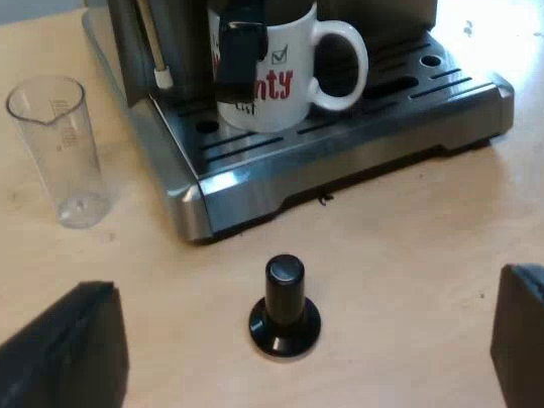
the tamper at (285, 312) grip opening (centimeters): 4
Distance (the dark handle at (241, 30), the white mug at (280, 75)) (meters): 0.12
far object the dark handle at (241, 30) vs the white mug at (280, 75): white mug
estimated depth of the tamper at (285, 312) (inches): 15
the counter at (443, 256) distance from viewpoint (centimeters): 48
